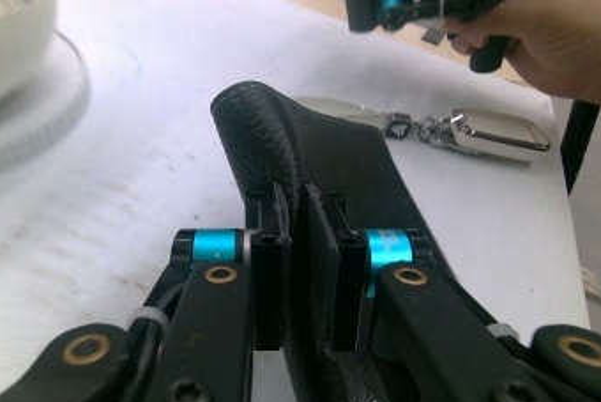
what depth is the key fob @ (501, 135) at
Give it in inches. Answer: 10.0 in
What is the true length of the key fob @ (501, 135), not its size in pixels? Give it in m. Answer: 0.067 m
